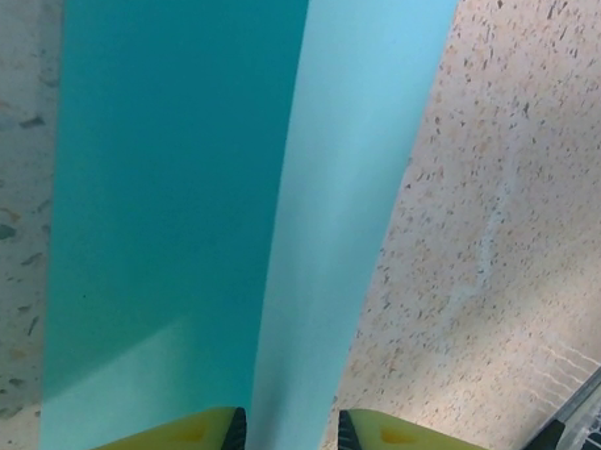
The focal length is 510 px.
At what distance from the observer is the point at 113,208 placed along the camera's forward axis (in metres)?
0.09

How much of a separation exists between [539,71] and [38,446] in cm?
18.8

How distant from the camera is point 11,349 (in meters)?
0.09

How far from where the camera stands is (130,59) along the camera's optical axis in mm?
79

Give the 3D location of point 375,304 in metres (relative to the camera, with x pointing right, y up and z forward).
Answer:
(0.024, -0.026, 0.166)

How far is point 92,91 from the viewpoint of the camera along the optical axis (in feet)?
0.25

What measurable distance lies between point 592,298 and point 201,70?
0.39 metres

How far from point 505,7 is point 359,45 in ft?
0.22

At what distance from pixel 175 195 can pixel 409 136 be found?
0.239 ft

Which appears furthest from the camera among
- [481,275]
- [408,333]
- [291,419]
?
[481,275]

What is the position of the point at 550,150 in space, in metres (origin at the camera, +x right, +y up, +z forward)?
(0.105, 0.031, 0.218)

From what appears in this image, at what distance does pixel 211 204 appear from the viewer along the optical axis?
0.329 ft

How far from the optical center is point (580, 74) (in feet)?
0.69

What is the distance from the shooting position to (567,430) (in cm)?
52.2

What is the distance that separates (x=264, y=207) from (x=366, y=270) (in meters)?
0.05

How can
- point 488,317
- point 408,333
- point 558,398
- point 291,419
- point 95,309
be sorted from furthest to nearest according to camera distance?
1. point 558,398
2. point 488,317
3. point 408,333
4. point 291,419
5. point 95,309

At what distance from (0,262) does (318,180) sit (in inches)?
2.66

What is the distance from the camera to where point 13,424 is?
0.09 metres

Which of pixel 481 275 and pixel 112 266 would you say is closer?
pixel 112 266

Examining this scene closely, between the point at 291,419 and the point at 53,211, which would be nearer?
the point at 53,211

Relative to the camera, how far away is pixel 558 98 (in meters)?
0.20

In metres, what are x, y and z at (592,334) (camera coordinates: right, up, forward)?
(0.255, -0.096, 0.449)

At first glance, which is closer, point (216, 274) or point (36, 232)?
point (36, 232)
